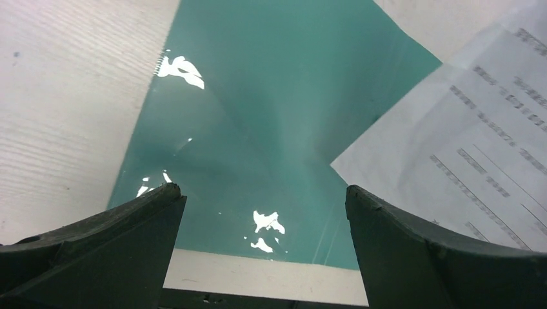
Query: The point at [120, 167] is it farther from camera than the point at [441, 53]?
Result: no
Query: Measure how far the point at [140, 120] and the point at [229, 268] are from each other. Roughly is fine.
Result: 7in
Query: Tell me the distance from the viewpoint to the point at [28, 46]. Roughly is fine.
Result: 7in
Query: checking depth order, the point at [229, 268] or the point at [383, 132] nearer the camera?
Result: the point at [383, 132]
